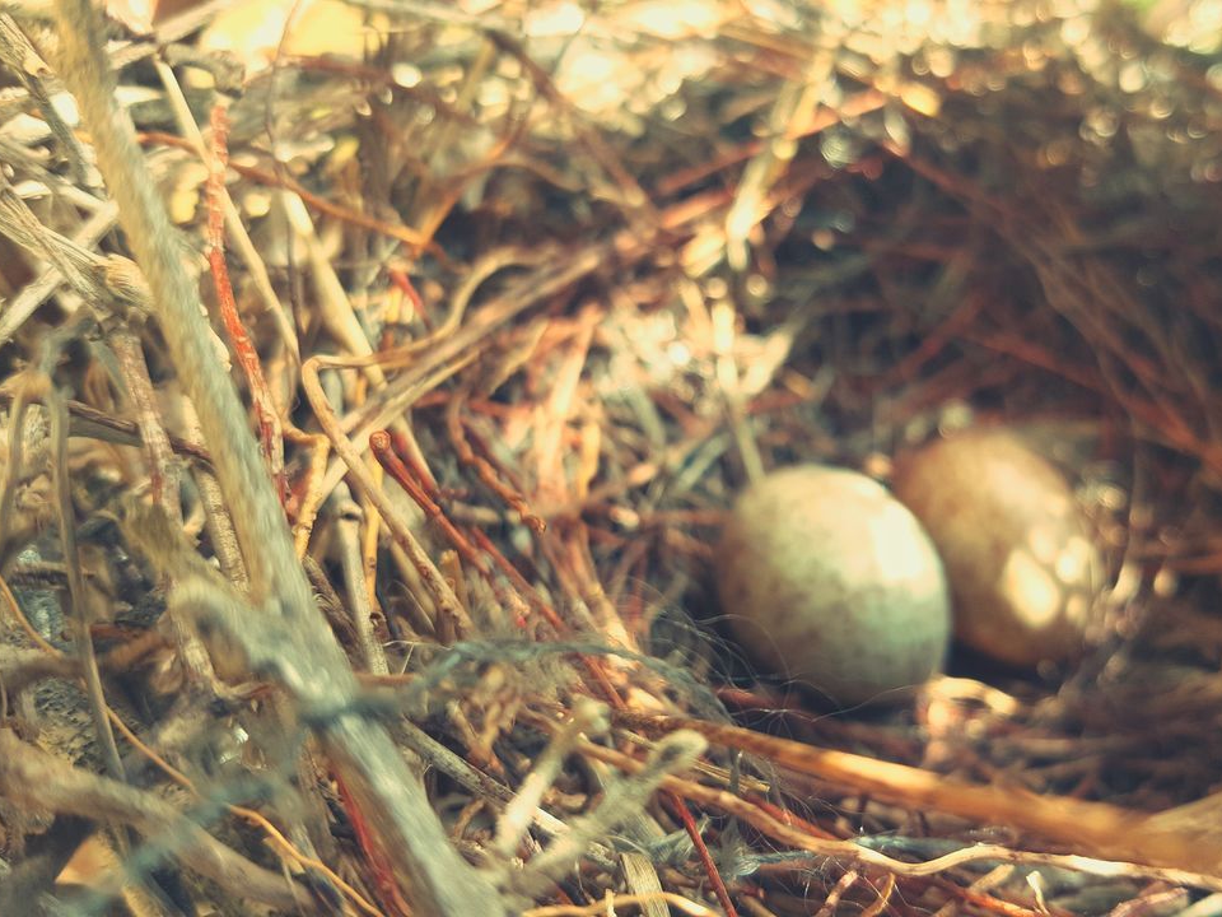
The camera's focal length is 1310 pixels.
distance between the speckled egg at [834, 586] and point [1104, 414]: 0.047 m
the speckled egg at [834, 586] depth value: 0.109 m
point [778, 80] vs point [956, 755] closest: Point [956, 755]
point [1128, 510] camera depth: 0.138 m
